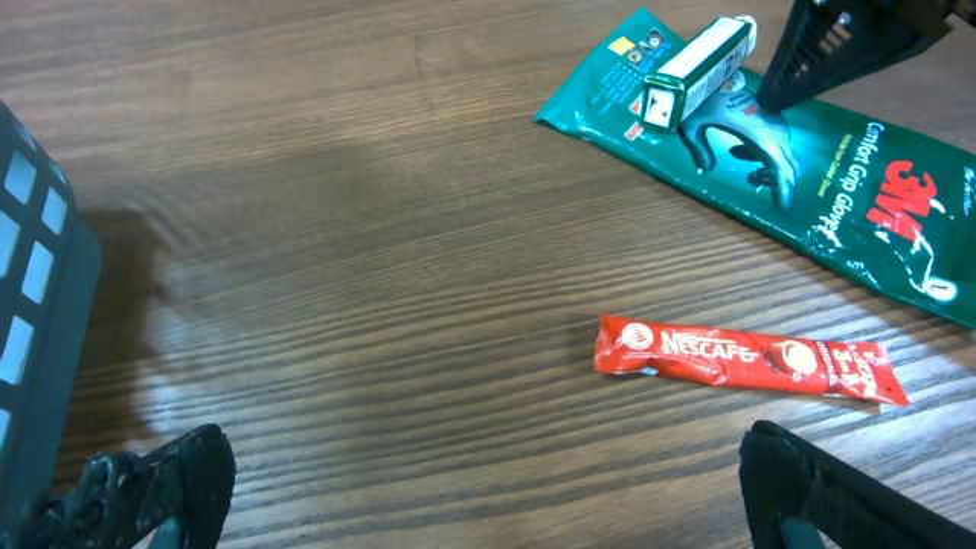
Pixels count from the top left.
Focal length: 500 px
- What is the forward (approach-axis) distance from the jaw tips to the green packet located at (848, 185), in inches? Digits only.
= 8.7
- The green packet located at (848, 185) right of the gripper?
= yes
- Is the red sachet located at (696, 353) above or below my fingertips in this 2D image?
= above
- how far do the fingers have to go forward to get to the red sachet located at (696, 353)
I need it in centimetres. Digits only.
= 13.4
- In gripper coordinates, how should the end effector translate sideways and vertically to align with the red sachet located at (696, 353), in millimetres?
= right by 103; down by 71
